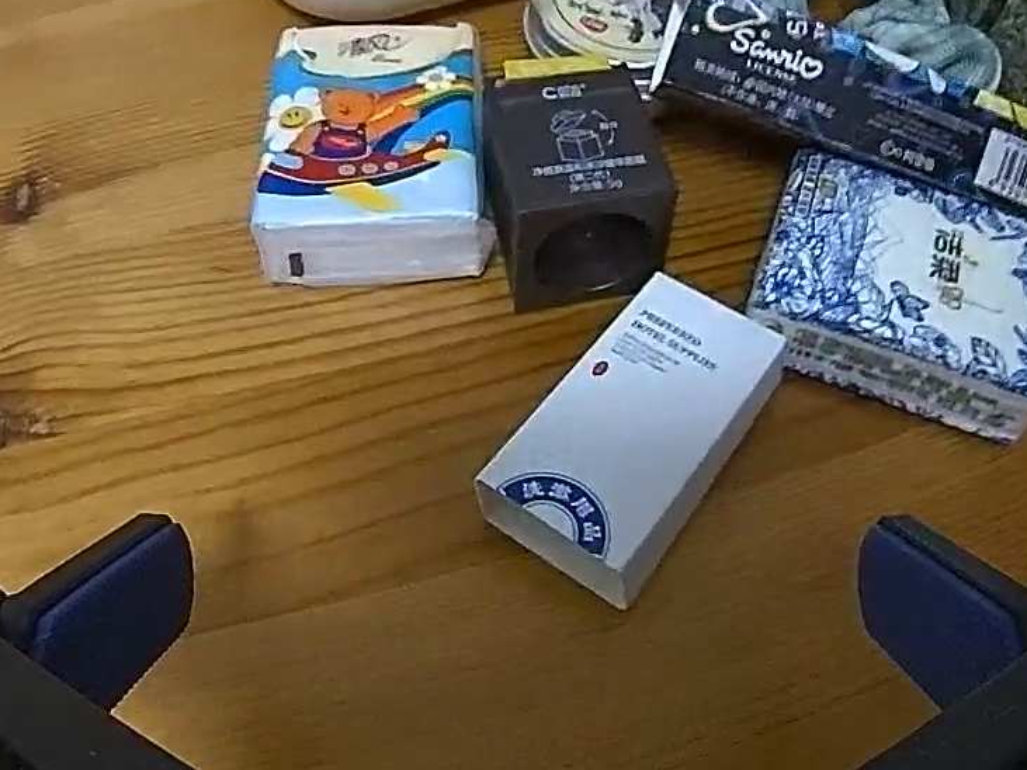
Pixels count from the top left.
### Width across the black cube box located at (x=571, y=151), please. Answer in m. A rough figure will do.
approx. 0.04m

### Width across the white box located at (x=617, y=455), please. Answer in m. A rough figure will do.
approx. 0.03m

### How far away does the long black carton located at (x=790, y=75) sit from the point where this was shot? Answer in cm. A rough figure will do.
approx. 21cm

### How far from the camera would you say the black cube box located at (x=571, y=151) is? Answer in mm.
approx. 208mm

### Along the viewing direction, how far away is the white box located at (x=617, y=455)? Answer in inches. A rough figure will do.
approx. 7in

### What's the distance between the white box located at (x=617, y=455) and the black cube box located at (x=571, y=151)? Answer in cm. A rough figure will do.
approx. 6cm

